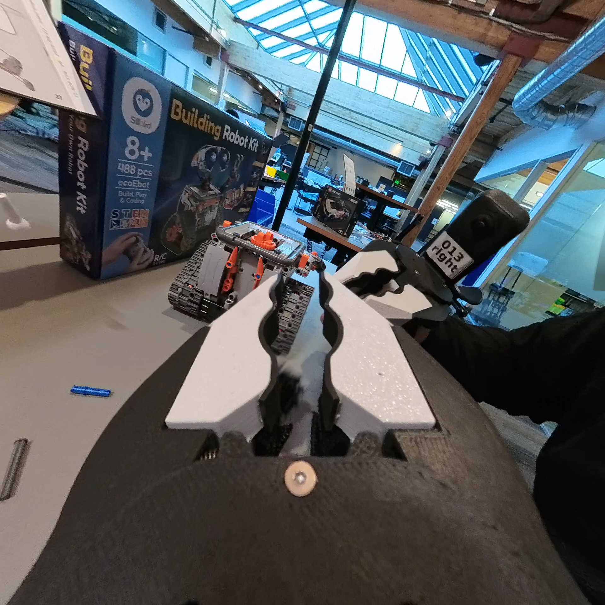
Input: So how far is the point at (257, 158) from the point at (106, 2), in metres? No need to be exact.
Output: 7.43 metres.
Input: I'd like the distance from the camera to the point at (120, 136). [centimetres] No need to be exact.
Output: 24 centimetres.
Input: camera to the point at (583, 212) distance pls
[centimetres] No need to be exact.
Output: 314 centimetres.
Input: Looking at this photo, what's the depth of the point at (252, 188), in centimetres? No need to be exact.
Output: 50 centimetres.
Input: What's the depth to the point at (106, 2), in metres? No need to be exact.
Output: 4.57 metres.
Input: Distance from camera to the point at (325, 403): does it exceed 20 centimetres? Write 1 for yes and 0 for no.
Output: 0
